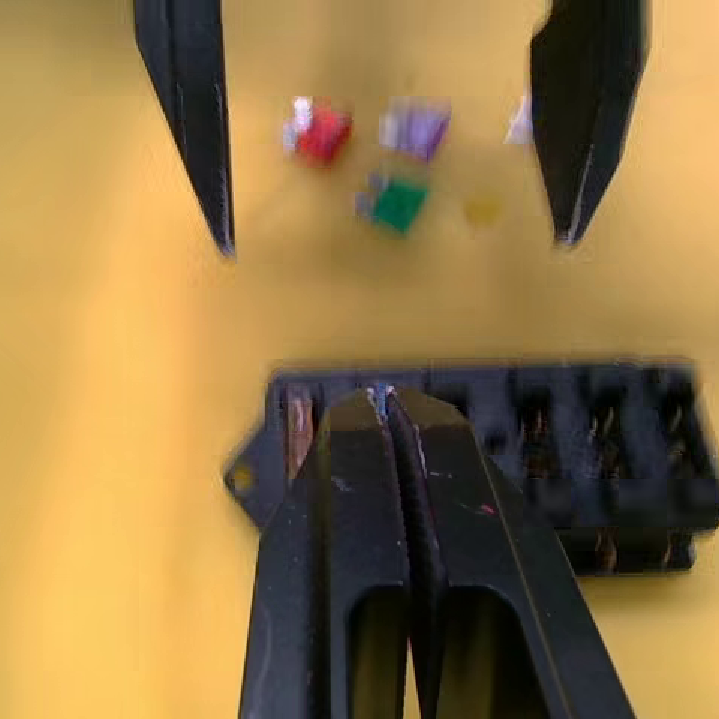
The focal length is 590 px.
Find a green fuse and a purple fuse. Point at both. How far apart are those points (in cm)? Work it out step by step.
Green fuse: pixel (393, 202), depth ≈ 17.4 cm
Purple fuse: pixel (412, 128), depth ≈ 18.7 cm
Offset in the image plane ≈ 2.9 cm
Depth offset = 18.7 - 17.4 = 1.3 cm
Distance = √(offset in the image plane² + depth offset²) = √(2.9² + 1.3²) = 3.2 cm
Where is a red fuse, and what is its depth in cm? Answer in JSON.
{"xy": [319, 128], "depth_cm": 18.0}
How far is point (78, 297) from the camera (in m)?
0.156
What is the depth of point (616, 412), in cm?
11.9
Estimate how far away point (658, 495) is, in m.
0.112
